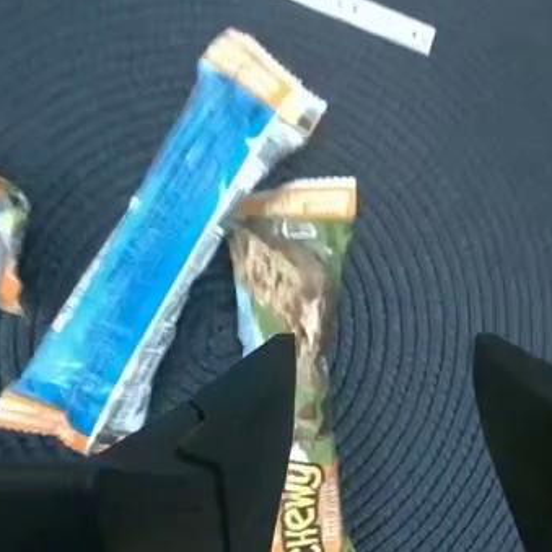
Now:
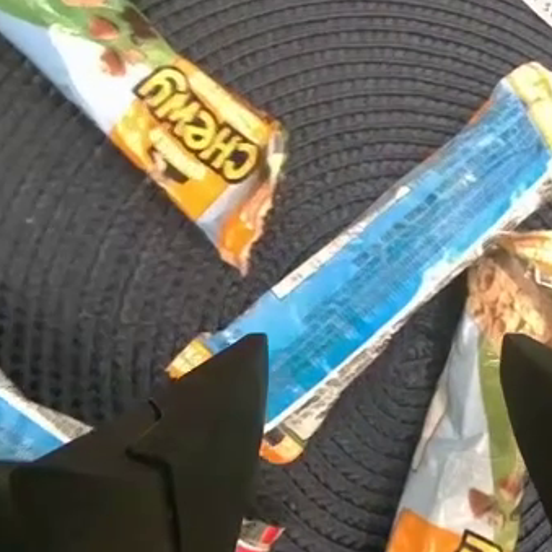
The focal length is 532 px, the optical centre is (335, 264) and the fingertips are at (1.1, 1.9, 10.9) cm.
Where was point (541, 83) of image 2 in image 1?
[241, 50]
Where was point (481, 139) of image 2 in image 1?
[192, 127]
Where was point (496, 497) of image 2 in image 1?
[298, 428]
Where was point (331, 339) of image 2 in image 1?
[112, 350]
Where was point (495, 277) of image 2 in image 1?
[249, 243]
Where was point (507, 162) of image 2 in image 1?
[224, 136]
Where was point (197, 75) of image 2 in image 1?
out of view
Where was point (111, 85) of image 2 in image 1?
out of view
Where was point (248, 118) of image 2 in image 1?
out of view
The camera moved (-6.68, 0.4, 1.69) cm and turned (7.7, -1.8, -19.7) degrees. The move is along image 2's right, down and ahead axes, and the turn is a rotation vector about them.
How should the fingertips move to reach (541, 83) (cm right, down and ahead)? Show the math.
In image 1: (241, 50)
Lens distortion: small
Corrected for the turn = (241, 50) rotated by (-7.7, 1.8, 19.7) degrees = (324, 113)
Parallax in x = 324 - 541 = -217 px
Pixels from centre = 324 - 335 = -11 px
Depth = (focal length * move right - pixels from centre * move ahead) / parallax = (532 * (-6.68) - (-11) * 1.69) / (-217) = (-3553.76 - (-18.59)) / (-217) = -3535.17 / (-217) = 16.3 cm
Right of the camera = (x - centre x) * depth / focal length = (541 - 335) * 16.3 / 532 = 6.3 cm
Down from the camera = (y - centre y) * depth / focal length = (83 - 264) * 16.3 / 532 = -5.5 cm
Offset = (right, down, depth) - fingertips = (6.3, -5.5, 16.3) - (1.1, 1.9, 10.9) = (5.2, -7.4, 5.4) cm
Between the fingers? no
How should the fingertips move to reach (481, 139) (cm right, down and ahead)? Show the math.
In image 1: (192, 127)
Lens distortion: small
Corrected for the turn = (192, 127) rotated by (-7.7, 1.8, 19.7) degrees = (254, 165)
Parallax in x = 254 - 481 = -227 px
Pixels from centre = 254 - 335 = -81 px
Depth = (focal length * move right - pixels from centre * move ahead) / parallax = (532 * (-6.68) - (-81) * 1.69) / (-227) = (-3553.76 - (-136.89)) / (-227) = -3416.87 / (-227) = 15.1 cm
Right of the camera = (x - centre x) * depth / focal length = (481 - 335) * 15.1 / 532 = 4.1 cm
Down from the camera = (y - centre y) * depth / focal length = (139 - 264) * 15.1 / 532 = -3.5 cm
Offset = (right, down, depth) - fingertips = (4.1, -3.5, 15.1) - (1.1, 1.9, 10.9) = (3.0, -5.4, 4.2) cm
Between the fingers? no
